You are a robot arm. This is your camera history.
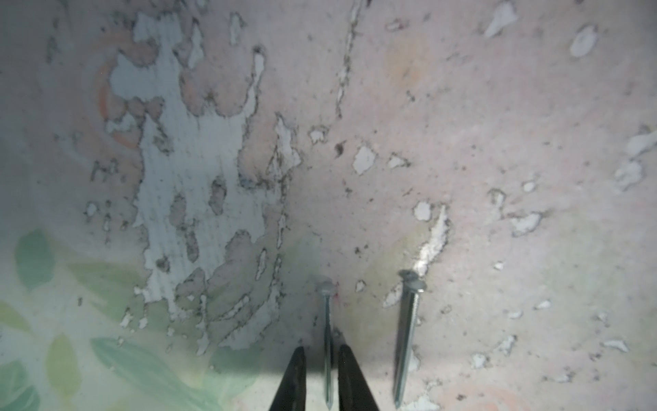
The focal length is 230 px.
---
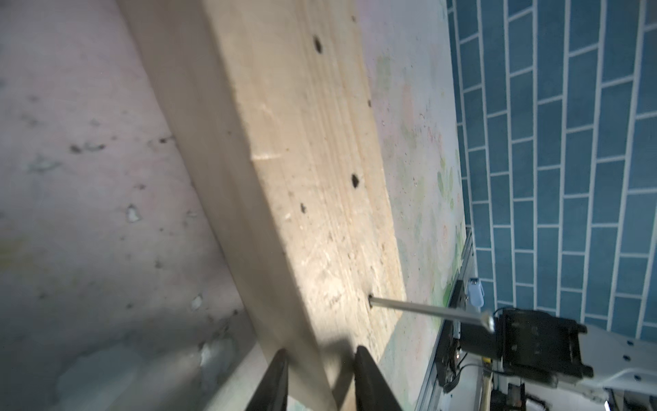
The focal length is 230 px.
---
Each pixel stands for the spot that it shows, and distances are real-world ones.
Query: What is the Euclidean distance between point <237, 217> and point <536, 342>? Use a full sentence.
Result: The estimated distance from point <536, 342> to point <237, 217> is 420 mm.
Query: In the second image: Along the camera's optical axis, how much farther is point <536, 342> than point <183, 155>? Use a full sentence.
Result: The camera's distance to point <536, 342> is greater than its distance to point <183, 155> by 223 mm.
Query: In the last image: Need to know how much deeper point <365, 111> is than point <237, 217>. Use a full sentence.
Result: With point <237, 217> set to zero depth, point <365, 111> sits at 33 mm.
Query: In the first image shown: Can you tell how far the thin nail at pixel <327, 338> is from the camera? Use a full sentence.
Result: In camera coordinates, the thin nail at pixel <327, 338> has a depth of 92 mm.
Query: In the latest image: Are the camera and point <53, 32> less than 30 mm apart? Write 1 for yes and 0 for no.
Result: 0
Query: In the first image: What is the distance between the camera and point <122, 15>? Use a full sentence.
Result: From the look of it, point <122, 15> is 65 mm from the camera.
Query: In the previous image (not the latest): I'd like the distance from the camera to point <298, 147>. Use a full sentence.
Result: In camera coordinates, point <298, 147> has a depth of 74 mm.
